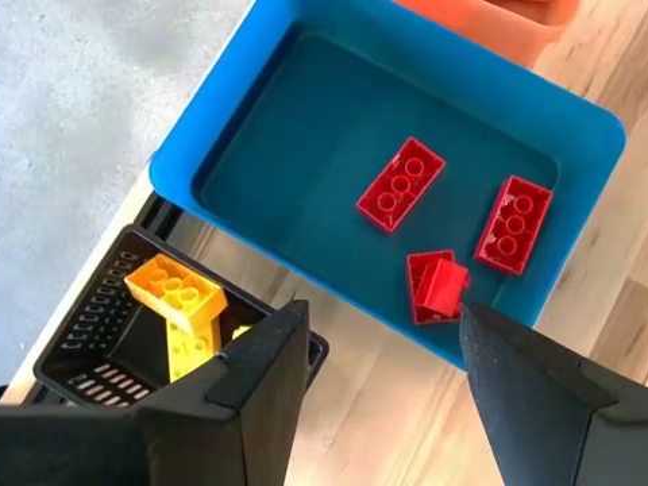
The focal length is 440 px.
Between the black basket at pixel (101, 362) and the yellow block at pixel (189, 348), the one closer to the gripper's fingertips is the yellow block.
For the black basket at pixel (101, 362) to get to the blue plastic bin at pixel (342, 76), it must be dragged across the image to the right.
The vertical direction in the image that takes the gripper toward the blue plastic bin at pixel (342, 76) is up.
